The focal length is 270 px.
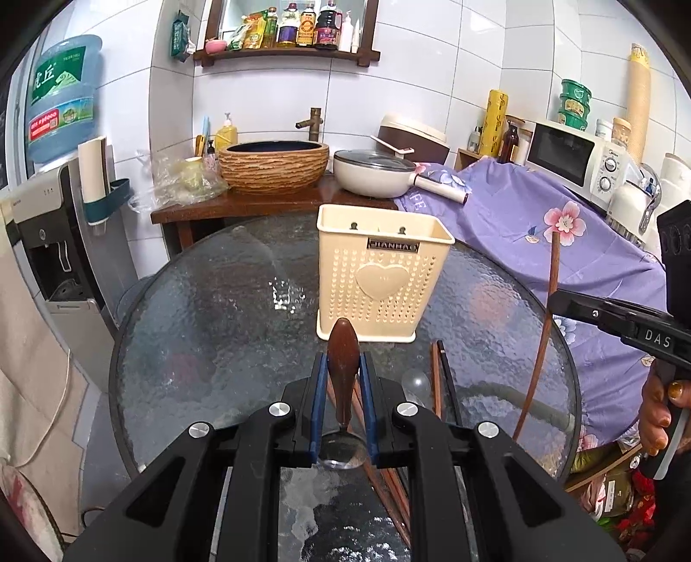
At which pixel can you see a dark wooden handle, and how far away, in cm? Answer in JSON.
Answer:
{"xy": [343, 368], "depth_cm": 11.4}

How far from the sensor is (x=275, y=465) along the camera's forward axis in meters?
0.063

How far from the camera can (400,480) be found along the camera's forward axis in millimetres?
198

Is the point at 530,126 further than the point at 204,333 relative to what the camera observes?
Yes

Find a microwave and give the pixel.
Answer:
[574,159]

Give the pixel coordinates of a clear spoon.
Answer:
[414,382]

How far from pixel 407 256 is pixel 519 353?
0.266 metres

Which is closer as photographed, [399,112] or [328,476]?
[328,476]

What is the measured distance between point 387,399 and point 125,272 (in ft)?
3.396

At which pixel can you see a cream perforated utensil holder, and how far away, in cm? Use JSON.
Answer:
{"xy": [380, 281], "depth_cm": 28.3}

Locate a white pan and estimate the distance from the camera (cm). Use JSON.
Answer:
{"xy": [371, 171], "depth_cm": 73.2}

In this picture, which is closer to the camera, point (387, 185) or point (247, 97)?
point (387, 185)

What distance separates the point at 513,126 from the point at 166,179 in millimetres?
1336

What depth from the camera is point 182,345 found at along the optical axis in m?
0.300

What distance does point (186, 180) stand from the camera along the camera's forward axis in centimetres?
67.4

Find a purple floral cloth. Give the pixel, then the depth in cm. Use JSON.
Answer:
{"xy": [539, 225], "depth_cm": 69.9}

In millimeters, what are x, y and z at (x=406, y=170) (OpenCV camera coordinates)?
(193, -378, 755)

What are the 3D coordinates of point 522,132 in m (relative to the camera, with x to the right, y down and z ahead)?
(0.772, -0.688, 0.800)

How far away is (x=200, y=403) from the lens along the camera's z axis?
0.795 feet

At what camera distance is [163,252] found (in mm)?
787

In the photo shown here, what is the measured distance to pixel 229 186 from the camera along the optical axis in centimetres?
76.2

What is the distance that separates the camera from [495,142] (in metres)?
0.942

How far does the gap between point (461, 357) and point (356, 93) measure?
1120mm
